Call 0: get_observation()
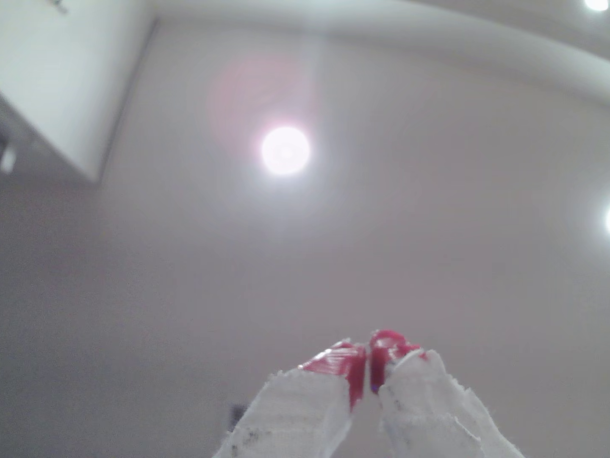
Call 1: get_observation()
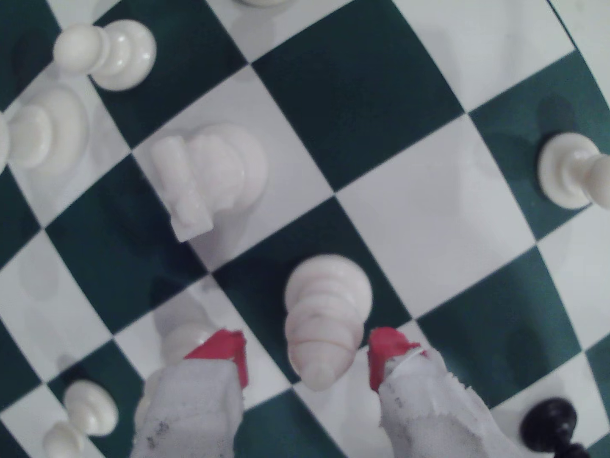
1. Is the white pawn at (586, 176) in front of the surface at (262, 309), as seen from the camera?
Yes.
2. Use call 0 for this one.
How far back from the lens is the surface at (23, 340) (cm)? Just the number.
68.3
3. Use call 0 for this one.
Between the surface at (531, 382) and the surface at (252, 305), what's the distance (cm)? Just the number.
43.9
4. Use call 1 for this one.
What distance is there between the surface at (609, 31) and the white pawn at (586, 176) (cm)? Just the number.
4.9
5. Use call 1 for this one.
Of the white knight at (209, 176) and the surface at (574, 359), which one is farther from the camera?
surface at (574, 359)
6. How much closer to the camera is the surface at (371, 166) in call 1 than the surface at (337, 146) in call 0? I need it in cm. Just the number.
66.0
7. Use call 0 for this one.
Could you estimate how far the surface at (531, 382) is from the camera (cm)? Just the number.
70.9
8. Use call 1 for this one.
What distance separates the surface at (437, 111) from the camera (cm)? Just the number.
11.8
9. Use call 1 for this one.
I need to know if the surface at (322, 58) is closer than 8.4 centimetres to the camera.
No.
